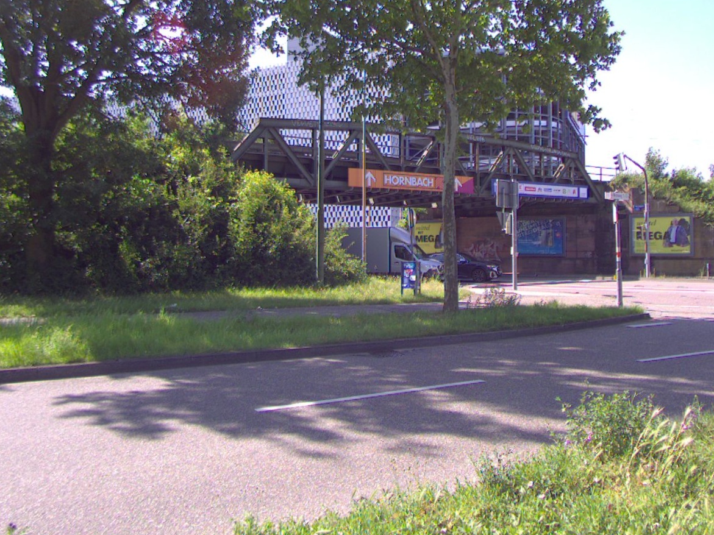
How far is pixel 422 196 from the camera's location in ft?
144

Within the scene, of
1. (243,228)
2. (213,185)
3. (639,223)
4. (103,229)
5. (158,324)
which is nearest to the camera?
(158,324)

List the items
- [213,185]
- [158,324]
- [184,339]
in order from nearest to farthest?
1. [184,339]
2. [158,324]
3. [213,185]

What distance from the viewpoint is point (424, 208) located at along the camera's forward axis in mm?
49699

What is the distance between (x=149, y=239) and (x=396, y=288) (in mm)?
9002

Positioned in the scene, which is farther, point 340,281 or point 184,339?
point 340,281

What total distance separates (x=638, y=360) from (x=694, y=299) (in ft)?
45.6

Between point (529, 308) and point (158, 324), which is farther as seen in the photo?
point (529, 308)

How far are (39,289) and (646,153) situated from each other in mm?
42740

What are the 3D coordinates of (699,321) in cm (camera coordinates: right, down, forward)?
(761, 115, 1358)

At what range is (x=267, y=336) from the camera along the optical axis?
10226 mm

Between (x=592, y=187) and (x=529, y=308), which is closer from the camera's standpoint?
(x=529, y=308)

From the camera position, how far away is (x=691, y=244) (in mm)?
41530

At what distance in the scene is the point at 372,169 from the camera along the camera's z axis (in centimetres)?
3453

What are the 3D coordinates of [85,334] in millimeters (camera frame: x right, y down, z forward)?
(-3970, 931, 8738)

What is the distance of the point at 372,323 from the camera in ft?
39.4

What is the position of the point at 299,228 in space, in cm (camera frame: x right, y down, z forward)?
(-242, -161, 2512)

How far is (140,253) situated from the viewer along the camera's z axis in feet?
70.9

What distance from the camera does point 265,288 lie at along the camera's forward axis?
20.0 meters

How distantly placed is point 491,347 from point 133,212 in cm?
1582

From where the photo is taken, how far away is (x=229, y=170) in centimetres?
2557

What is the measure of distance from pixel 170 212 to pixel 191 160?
3480 mm

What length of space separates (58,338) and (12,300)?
9963 mm
